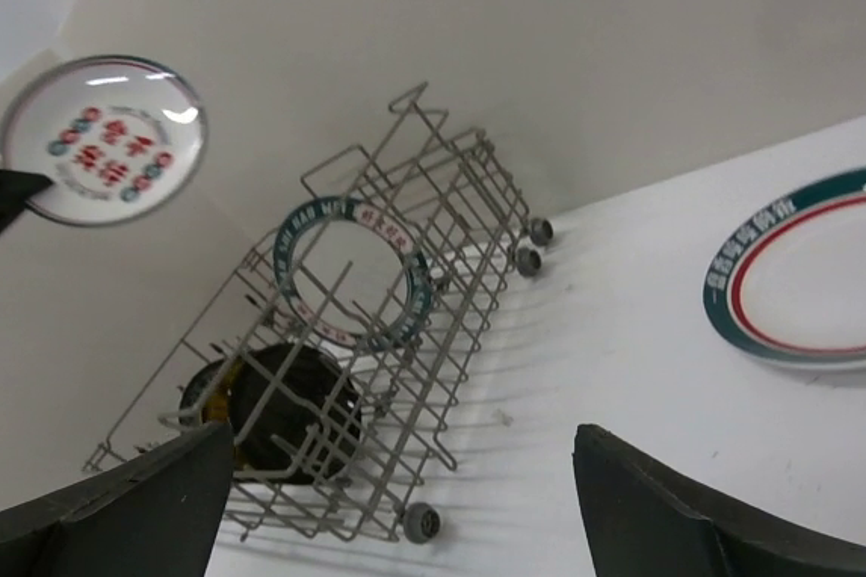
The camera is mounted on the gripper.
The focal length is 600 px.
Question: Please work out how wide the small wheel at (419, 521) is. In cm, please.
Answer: 3.3

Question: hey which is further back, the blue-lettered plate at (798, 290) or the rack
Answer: rack

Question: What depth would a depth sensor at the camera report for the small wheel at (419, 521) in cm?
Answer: 49.7

